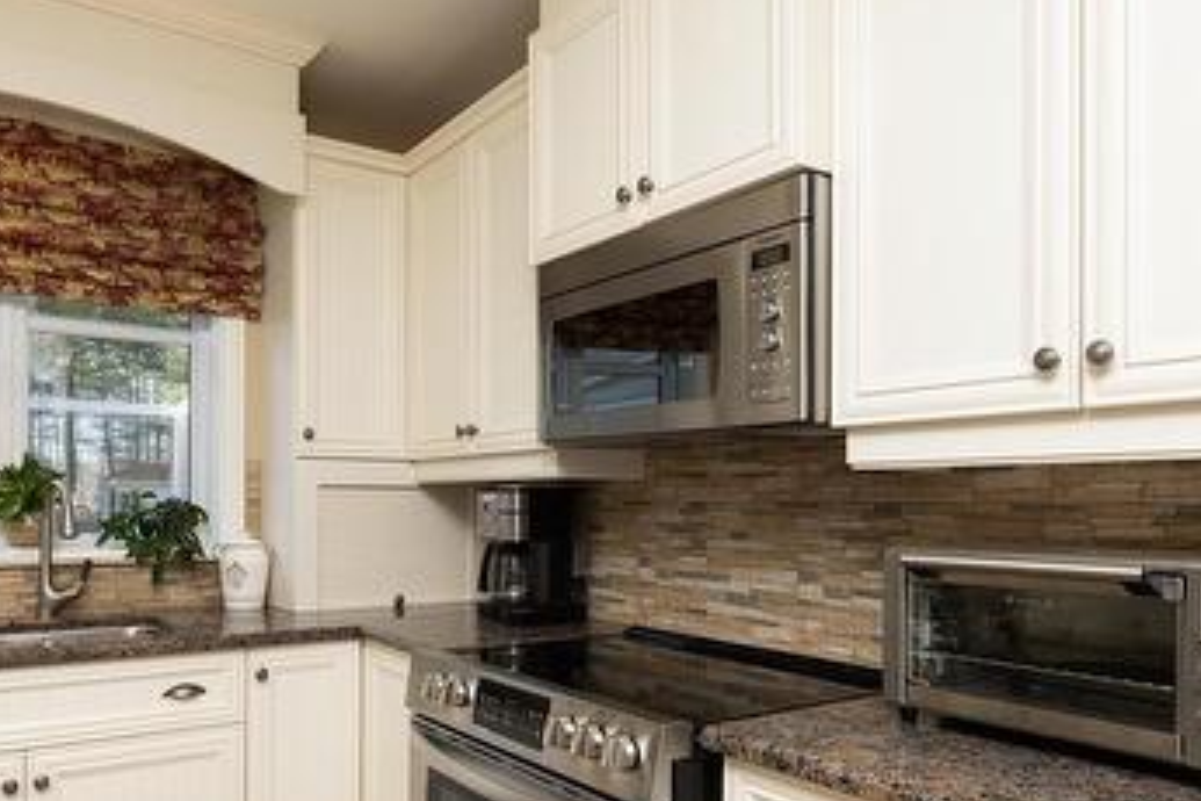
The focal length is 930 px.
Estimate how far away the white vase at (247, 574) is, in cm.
278.1
